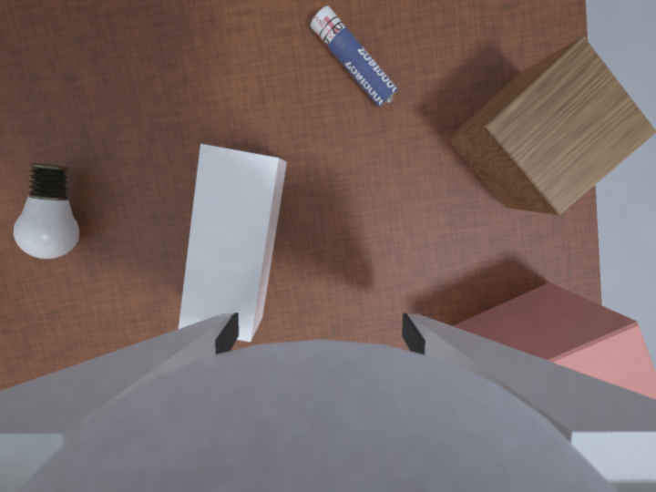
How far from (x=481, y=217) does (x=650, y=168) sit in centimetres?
88.3

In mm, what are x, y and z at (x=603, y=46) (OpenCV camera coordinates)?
(551, -400, 758)

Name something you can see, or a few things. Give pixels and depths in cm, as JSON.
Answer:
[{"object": "cube", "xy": [553, 131], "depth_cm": 12.9}, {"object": "block", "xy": [231, 236], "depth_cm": 14.8}, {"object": "battery", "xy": [353, 56], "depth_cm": 15.4}, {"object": "bulb", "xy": [46, 215], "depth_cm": 15.6}]

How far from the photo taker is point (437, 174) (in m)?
0.172

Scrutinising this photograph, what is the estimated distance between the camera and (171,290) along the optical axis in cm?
18.1

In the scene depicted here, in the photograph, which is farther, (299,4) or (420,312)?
(420,312)

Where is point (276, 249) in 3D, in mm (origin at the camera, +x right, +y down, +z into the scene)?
(-24, 2, 178)

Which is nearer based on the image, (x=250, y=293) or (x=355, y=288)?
(x=250, y=293)

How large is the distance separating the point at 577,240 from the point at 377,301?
3.82 inches

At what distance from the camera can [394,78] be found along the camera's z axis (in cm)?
16.5

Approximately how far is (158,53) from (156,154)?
0.140ft

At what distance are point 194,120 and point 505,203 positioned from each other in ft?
0.472

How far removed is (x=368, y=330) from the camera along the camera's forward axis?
184 millimetres

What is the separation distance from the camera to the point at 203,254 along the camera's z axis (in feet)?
0.490

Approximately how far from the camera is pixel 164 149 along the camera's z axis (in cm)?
17.0

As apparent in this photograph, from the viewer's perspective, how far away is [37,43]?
163 millimetres

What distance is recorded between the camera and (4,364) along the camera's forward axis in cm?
18.7
